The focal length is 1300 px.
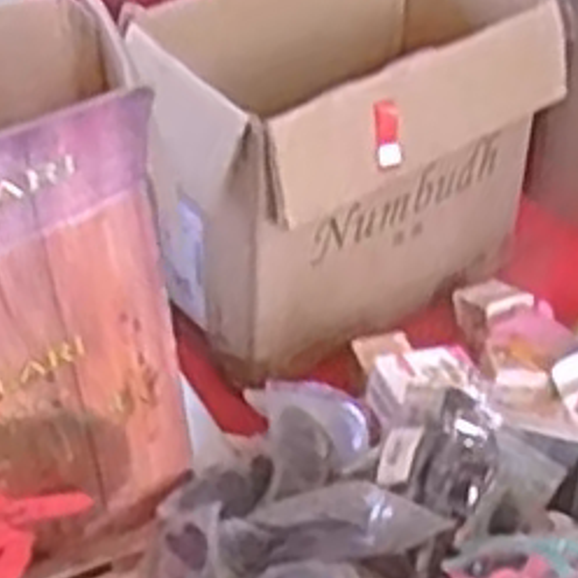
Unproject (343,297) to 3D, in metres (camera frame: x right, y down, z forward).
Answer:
(0.052, 0.007, 1.238)

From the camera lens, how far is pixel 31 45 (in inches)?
36.06

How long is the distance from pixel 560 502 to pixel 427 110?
0.375m

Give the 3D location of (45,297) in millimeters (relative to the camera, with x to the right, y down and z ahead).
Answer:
(-148, 5, 784)

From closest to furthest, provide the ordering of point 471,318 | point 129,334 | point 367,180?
1. point 129,334
2. point 367,180
3. point 471,318

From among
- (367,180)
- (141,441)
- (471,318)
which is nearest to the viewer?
(141,441)

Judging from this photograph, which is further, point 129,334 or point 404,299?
point 404,299

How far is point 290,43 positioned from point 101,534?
0.562m

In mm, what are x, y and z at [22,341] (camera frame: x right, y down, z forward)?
(-165, 32, 799)

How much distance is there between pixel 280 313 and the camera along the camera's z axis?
3.879ft

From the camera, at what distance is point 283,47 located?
131.5 cm

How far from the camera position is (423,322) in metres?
1.319

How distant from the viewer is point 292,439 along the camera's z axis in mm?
1028

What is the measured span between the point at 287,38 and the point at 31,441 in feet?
1.950

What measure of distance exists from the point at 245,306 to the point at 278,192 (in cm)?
14.3

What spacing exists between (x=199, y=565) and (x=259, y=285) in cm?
29.9

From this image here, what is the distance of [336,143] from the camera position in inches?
43.20

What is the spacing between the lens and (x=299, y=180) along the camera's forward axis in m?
1.081

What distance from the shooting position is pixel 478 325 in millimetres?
1251

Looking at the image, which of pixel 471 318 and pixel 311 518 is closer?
pixel 311 518

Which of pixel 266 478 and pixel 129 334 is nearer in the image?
pixel 129 334

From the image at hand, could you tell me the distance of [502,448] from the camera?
95.5cm

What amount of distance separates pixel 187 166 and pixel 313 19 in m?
0.283
